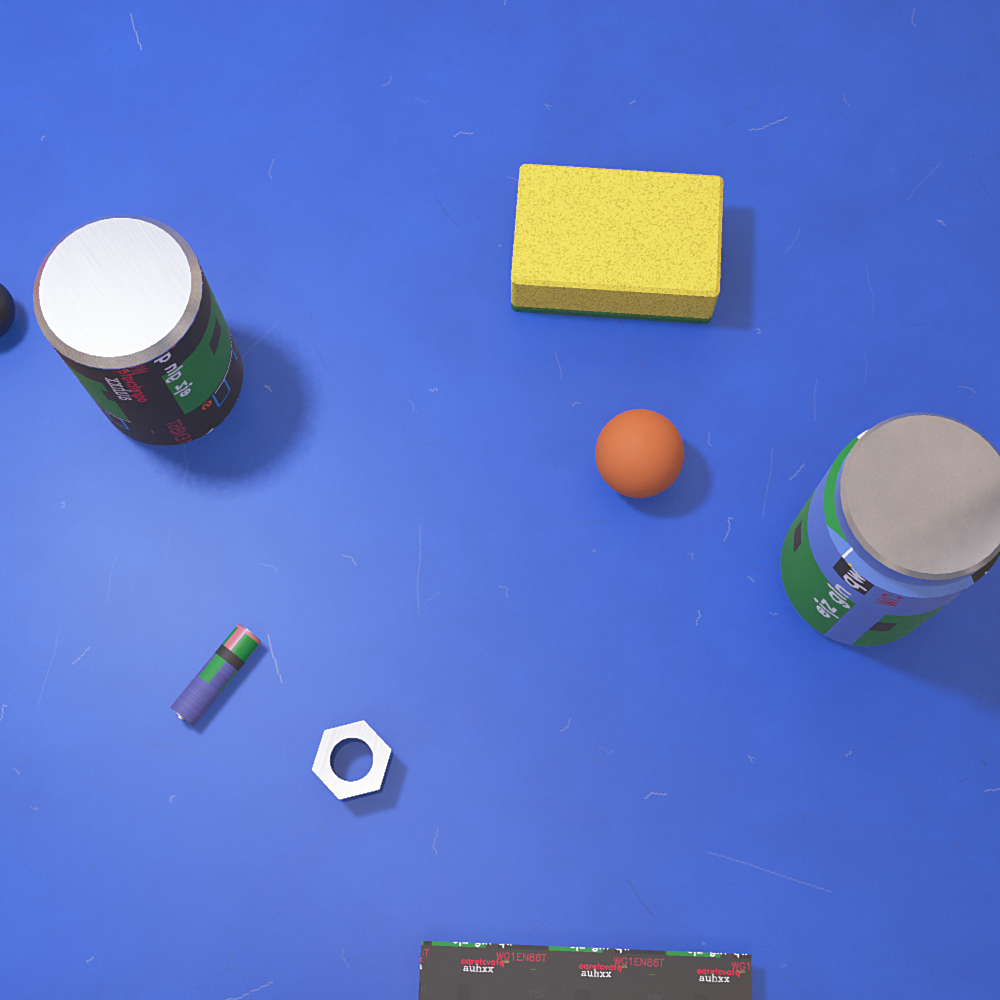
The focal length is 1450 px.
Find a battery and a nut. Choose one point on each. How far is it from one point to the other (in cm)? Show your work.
Battery: at (215, 675), depth: about 67.8 cm
Nut: at (335, 744), depth: about 66.5 cm
Difference across the image: about 6.5 cm
Depth difference = 67.8 - 66.5 = 1.3 cm
Total distance = sqrt(difference across the image^2 + depth difference^2) = sqrt(6.5^2 + 1.3^2) = 6.6 cm
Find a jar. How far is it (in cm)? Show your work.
Pixel: (894, 529)
Opposite edges: (838, 455), (950, 600)
Apparent size = sqrt((950 - 838)^2 + (600 - 455)^2) = 183 px
Real size: about 7.4 cm
Depth = focal length * real size / apparent size = 1450 * 7.4 / 183 = 58.6 cm
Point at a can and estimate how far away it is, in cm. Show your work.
Pixel: (139, 328)
Opposite edges: (78, 378), (206, 280)
Apparent size = sqrt((206 - 78)^2 + (378 - 280)^2) = 161 px
Real size: about 7.2 cm
Depth = focal length * real size / apparent size = 1450 * 7.2 / 161 = 64.8 cm
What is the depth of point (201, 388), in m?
0.679
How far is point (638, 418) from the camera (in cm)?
68.7
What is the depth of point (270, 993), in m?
0.650
